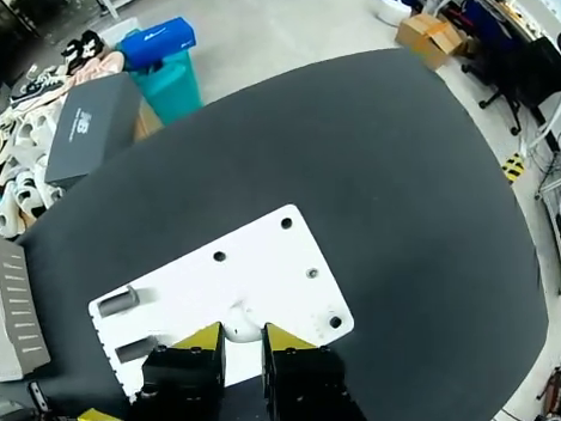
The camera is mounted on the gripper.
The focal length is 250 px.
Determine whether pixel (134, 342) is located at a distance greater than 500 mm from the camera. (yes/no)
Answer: No.
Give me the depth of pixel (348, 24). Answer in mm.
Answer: Roughly 1500 mm.
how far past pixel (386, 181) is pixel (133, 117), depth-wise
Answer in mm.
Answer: Roughly 288 mm.
